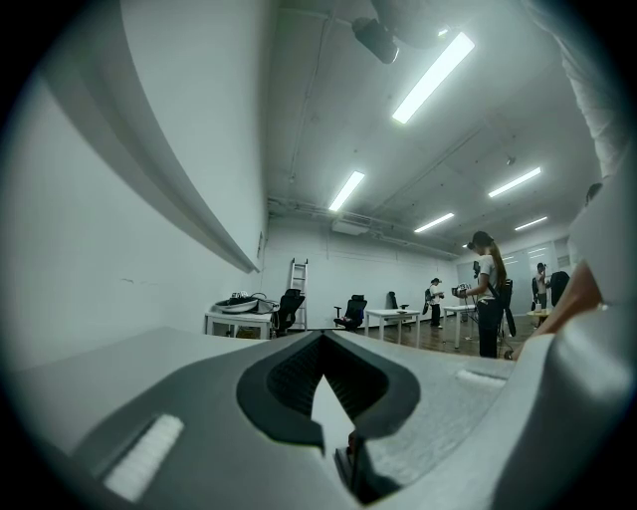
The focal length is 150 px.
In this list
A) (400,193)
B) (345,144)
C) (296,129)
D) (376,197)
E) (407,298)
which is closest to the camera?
(296,129)

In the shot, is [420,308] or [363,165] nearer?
[363,165]

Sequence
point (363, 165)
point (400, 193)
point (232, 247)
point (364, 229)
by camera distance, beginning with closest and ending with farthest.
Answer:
point (232, 247) < point (363, 165) < point (400, 193) < point (364, 229)

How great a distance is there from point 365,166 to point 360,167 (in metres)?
0.093

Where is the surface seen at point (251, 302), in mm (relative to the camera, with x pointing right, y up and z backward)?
(-669, -465, -1366)

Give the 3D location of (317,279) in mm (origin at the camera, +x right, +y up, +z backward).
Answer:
(-60, -602, -3670)

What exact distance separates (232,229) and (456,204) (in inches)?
201.10

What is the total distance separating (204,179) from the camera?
0.643 meters

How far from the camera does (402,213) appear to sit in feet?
13.071

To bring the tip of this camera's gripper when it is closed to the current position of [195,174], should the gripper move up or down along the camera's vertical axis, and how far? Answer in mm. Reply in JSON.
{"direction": "up", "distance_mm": 442}

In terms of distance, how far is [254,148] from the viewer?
1.407 meters

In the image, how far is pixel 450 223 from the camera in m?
4.078

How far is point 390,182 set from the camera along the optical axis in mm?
2758

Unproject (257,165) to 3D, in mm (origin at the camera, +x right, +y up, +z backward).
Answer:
(-811, 1167, -1710)

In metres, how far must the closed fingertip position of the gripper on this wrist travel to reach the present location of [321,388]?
0.406

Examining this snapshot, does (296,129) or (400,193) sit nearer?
(296,129)

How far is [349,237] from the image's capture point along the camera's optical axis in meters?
4.227

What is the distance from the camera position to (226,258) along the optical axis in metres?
1.536

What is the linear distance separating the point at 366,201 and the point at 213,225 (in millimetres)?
3334

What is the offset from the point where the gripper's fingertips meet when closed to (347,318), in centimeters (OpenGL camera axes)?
(61.9, -134.4, -303.0)

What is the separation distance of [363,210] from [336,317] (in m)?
2.875

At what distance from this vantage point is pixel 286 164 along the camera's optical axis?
2.355 m

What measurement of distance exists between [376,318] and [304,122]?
478.4 centimetres

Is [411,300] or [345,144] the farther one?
[411,300]

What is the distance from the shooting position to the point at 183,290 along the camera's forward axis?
761mm

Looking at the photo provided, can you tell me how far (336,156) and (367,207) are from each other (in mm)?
1777

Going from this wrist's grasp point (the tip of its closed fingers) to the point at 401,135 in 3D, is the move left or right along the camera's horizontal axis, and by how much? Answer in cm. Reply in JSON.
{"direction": "right", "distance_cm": 122.0}
